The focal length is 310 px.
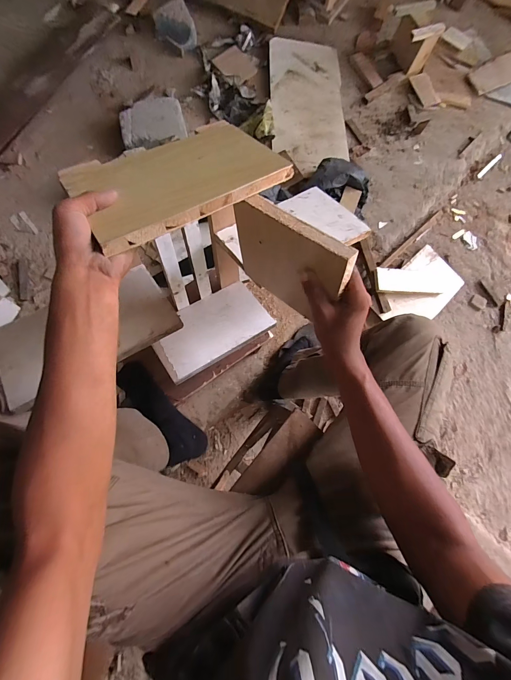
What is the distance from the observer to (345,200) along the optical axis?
1042 millimetres

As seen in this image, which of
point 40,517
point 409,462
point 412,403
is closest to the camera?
point 40,517

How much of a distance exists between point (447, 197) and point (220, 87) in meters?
0.898

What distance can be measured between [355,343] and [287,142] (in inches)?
37.95

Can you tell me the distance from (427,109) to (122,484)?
151.0 centimetres

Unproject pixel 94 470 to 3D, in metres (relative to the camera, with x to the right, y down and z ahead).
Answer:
(-0.157, 0.127, 0.299)

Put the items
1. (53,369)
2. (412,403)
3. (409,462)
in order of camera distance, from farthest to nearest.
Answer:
(412,403)
(409,462)
(53,369)

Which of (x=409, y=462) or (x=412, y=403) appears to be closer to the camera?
(x=409, y=462)

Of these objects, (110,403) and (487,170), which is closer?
(110,403)

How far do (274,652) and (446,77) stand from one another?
170.8 cm

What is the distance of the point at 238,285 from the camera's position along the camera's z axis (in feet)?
2.312

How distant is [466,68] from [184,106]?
43.44 inches

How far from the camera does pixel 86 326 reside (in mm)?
305

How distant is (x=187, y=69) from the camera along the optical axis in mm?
1100

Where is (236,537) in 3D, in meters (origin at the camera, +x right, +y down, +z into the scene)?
(-0.025, 0.254, 0.397)

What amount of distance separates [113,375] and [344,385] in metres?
0.278

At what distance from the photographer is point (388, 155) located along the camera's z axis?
1.109 m

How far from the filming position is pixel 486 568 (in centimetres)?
28.2

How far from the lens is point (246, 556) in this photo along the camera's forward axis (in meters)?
0.385

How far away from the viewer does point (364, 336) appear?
575 mm

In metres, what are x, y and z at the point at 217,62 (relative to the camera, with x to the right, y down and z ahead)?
(-0.134, -0.988, 1.095)

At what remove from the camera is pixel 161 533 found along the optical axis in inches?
14.33

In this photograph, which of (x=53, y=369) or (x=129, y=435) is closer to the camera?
(x=53, y=369)
